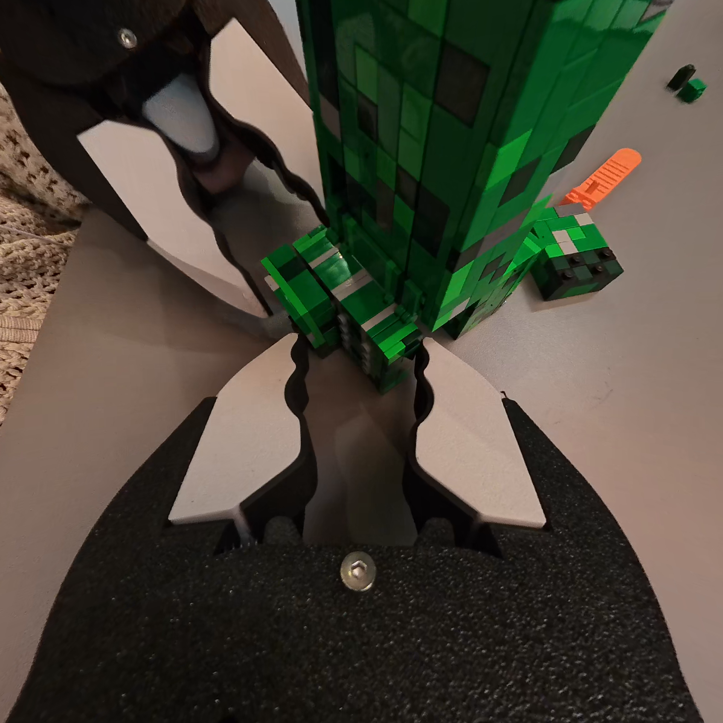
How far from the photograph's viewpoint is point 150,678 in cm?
3.9

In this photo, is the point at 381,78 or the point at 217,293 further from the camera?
the point at 217,293

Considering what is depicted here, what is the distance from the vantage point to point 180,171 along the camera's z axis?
0.121 metres

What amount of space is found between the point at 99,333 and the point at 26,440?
0.062m

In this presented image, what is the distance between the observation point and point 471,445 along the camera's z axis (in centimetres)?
7.6

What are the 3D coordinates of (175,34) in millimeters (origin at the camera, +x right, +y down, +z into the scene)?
(-69, -121, 112)

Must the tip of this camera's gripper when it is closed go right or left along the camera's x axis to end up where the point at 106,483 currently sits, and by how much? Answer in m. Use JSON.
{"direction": "left", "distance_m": 0.121}

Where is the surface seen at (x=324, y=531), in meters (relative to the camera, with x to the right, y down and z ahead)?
(-0.016, 0.074, 0.132)

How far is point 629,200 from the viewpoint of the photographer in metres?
0.188

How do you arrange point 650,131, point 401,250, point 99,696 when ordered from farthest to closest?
point 650,131 > point 401,250 > point 99,696

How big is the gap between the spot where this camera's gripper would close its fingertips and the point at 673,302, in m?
0.170

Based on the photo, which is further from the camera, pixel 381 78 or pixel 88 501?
pixel 88 501

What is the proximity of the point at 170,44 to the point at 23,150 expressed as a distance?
5.55 inches

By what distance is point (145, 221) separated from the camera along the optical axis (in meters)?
0.121

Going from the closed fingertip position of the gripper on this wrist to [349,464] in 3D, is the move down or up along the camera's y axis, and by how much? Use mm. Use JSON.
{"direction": "down", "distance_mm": 58}

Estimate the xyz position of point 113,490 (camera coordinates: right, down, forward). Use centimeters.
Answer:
(-11.6, 6.1, 14.2)

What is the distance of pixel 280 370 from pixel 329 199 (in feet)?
0.204

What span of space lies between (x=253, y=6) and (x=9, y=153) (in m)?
0.175

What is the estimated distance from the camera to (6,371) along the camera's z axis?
17.1cm

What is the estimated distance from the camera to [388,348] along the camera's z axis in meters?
0.109

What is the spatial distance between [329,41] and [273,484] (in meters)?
0.096

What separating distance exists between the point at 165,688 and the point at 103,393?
167mm

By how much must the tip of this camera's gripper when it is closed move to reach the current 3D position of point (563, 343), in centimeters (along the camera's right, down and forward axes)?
(10.5, 0.0, 1.5)

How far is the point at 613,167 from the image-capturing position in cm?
19.0

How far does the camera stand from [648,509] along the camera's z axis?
13.0 centimetres

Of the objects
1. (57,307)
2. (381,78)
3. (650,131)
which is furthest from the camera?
(650,131)

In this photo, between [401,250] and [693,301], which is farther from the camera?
[693,301]
